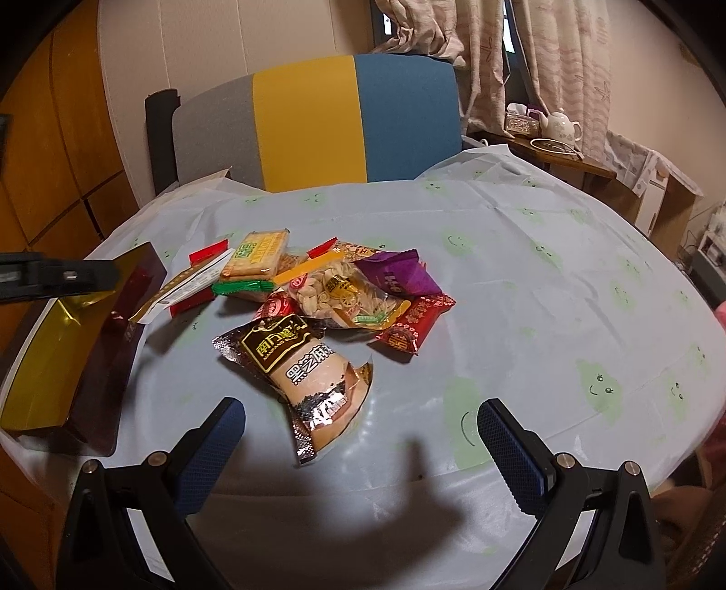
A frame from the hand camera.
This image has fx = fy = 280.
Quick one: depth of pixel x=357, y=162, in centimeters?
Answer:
88.7
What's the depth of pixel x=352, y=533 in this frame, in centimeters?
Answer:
12.0
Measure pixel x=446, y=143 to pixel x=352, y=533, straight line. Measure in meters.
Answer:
1.096
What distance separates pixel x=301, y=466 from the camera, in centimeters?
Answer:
15.1
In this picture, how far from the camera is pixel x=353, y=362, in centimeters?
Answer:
20.5
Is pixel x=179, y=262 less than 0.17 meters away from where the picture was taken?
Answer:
No
